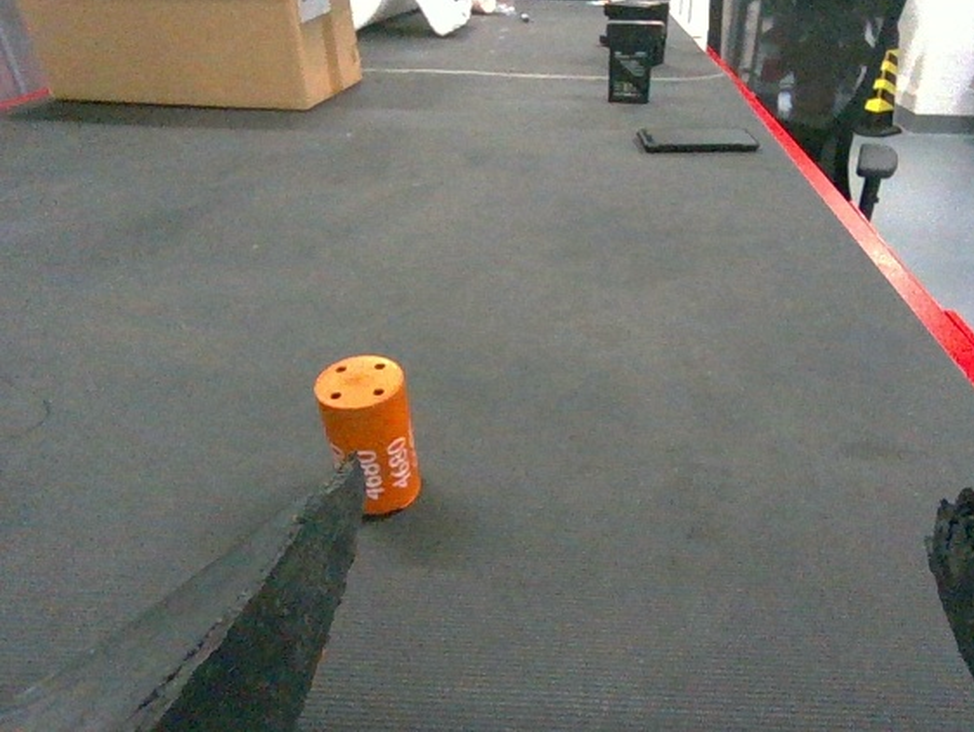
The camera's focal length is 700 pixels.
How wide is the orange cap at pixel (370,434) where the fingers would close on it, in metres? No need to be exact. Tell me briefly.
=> In reality, the orange cap at pixel (370,434) is 0.04 m wide.
